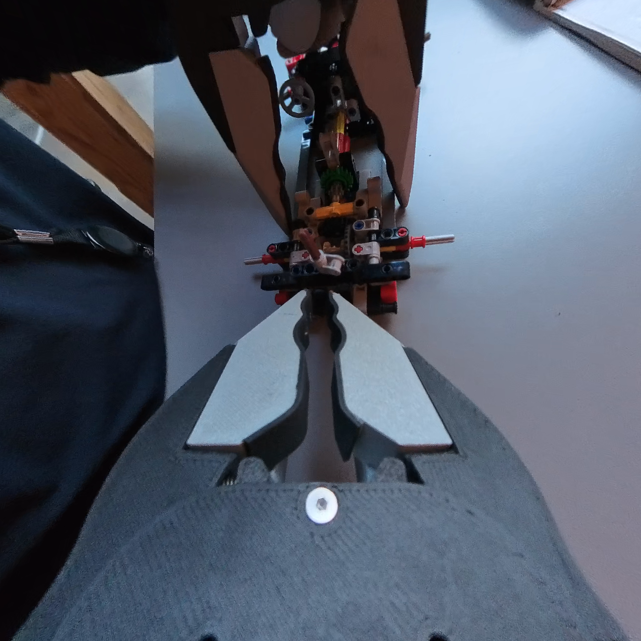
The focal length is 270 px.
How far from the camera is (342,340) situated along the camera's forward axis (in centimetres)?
10.2

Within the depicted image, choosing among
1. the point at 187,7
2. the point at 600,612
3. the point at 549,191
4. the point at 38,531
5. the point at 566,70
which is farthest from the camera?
the point at 566,70

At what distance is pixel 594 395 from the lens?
0.126 meters

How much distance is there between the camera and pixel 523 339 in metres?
0.141

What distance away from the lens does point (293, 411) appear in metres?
0.072

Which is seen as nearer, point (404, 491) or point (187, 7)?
point (404, 491)

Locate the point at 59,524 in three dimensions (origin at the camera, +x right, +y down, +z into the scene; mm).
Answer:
(-140, 110, 145)

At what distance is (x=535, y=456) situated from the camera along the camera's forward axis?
124mm

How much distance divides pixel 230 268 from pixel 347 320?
135 mm

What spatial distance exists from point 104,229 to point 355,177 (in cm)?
19.0

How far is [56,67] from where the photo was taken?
0.240m

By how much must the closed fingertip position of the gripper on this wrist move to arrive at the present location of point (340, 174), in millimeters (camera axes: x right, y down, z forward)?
(13, -78, 17)

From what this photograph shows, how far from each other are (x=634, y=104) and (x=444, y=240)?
0.148 metres

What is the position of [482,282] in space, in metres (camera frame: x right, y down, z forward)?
(0.094, -0.022, 0.156)

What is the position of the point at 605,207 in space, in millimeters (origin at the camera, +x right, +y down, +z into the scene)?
(160, -63, 151)

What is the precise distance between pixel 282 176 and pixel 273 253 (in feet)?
0.151

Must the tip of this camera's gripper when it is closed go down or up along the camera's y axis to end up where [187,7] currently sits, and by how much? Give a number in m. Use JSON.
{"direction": "up", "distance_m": 0.115}

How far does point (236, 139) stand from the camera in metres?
0.144

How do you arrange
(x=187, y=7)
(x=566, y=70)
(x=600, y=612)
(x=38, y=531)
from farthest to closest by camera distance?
(x=566, y=70) → (x=38, y=531) → (x=187, y=7) → (x=600, y=612)

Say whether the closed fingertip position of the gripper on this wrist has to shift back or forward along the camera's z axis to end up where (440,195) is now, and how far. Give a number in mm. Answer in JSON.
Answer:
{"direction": "forward", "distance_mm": 28}

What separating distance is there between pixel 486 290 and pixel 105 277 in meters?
0.249

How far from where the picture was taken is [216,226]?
0.749ft

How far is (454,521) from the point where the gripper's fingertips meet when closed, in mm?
119

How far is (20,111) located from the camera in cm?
193.7

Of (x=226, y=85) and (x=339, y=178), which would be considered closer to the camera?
(x=226, y=85)

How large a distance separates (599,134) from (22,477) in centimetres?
37.4

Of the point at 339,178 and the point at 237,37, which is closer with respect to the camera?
the point at 237,37
